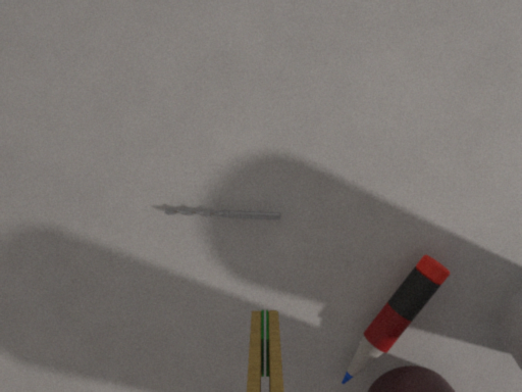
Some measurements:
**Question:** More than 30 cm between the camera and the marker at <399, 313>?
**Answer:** No.

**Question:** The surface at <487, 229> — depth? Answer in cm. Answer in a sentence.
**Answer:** Relative to the camera, the surface at <487, 229> sits at a depth of 25.9 cm.

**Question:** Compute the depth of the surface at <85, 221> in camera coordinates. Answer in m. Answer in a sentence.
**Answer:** The distance between the lens and the surface at <85, 221> is 0.265 m.

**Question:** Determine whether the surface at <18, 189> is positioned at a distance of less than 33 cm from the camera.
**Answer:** Yes.

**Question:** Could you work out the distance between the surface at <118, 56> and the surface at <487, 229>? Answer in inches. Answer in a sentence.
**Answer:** Measured in 3D, the distance from the surface at <118, 56> to the surface at <487, 229> is 9.3 in.

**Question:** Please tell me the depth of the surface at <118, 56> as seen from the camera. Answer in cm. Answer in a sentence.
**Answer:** In camera coordinates, the surface at <118, 56> has a depth of 24.3 cm.

